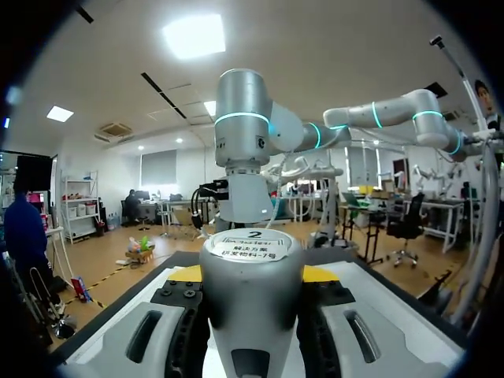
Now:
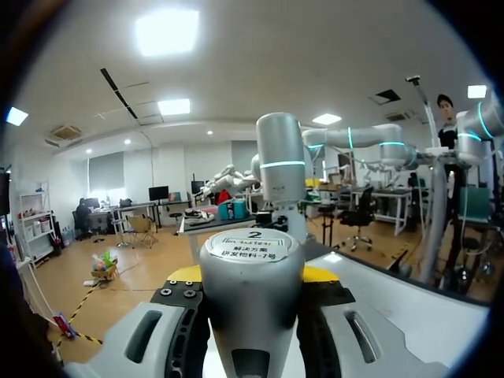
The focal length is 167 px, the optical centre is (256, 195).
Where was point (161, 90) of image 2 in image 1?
[205, 91]
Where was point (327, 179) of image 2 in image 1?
[380, 187]
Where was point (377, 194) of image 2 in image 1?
[428, 204]
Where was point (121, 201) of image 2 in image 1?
[172, 195]
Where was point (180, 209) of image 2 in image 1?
hidden
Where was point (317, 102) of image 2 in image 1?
[366, 101]
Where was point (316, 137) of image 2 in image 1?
[336, 116]
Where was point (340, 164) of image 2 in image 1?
[395, 171]
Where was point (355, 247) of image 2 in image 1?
[399, 263]
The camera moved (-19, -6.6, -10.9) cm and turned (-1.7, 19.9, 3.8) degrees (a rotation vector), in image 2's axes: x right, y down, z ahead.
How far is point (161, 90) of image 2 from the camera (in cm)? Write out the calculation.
In image 1: (205, 91)
Lens distortion: too large to triangulate
Depth ≈ 189.4 cm
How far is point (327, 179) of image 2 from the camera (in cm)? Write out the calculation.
In image 1: (380, 187)
Lens distortion: too large to triangulate
Depth ≈ 450.8 cm
